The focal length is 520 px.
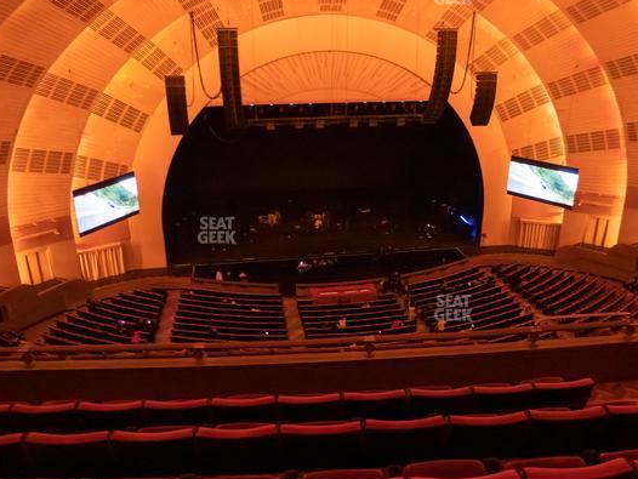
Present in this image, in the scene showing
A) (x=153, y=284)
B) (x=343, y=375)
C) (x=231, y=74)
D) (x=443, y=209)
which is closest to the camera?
(x=343, y=375)

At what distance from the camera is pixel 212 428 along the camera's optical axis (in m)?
4.13

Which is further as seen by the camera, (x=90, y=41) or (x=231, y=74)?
(x=90, y=41)

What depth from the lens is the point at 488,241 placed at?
2051 centimetres

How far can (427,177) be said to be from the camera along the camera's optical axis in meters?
22.1

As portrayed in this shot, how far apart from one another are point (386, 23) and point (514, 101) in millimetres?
5424

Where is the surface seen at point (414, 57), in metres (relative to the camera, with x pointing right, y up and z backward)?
(3.28, 6.24, -17.87)

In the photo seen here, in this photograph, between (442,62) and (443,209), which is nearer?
(442,62)

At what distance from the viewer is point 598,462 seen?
145 inches

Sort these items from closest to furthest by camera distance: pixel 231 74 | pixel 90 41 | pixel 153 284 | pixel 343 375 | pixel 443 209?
1. pixel 343 375
2. pixel 231 74
3. pixel 90 41
4. pixel 153 284
5. pixel 443 209

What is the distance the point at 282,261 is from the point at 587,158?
1104 centimetres

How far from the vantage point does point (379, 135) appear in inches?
854

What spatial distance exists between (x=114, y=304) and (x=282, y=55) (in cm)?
946

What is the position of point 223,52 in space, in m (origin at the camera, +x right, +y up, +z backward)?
(-1.85, 3.65, -10.30)

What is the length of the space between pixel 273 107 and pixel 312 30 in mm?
2761

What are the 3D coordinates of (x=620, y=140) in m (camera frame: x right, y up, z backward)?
(9.71, 3.20, -16.45)

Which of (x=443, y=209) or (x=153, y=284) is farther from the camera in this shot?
(x=443, y=209)

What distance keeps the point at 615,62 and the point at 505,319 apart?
816 cm

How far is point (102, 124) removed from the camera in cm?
1673

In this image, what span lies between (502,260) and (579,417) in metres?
15.6

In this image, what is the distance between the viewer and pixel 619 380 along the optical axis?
5473mm

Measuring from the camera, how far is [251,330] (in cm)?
1246

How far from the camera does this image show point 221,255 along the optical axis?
62.4 feet
